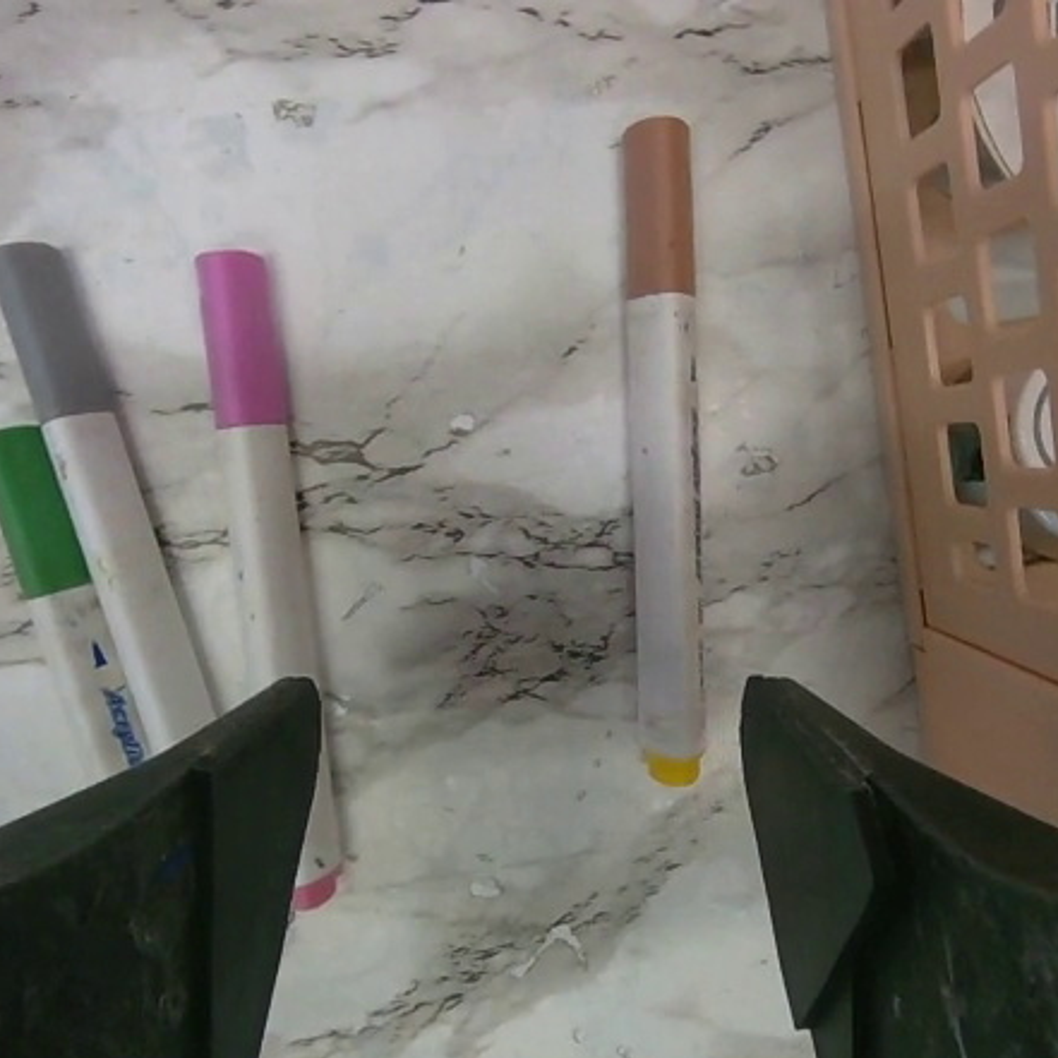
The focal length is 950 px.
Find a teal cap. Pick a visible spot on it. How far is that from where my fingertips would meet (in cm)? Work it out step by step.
Where the fingertips would meet: pixel (529, 696), depth ≈ 14.9 cm
Teal cap: pixel (10, 454), depth ≈ 16.6 cm
Forward = object depth − fingertip depth = 16.6 − 14.9 = 1.7 cm
Right of the fingertips ≈ -9.3 cm
Down from the fingertips ≈ -4.0 cm
Straight-line distance = √(forward² + right² + down²) = √(1.7² + (-9.3)² + (-4.0)²) = 10.3 cm
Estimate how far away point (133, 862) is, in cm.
8.3
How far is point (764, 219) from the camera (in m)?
0.178
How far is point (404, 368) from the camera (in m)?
0.177
